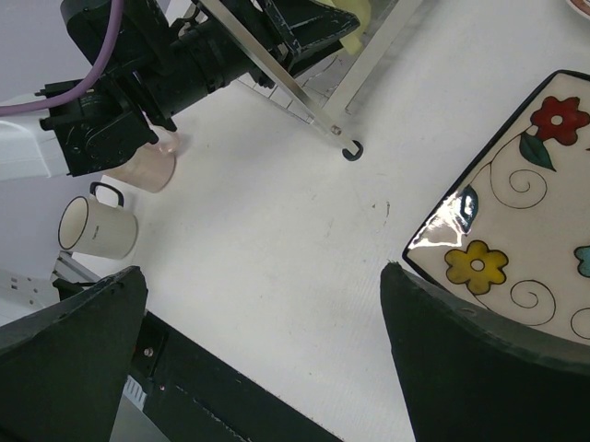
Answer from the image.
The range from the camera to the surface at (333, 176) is 0.472 m.
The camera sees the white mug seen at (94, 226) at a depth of 0.588 m.
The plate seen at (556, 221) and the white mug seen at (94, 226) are 0.577 m apart.
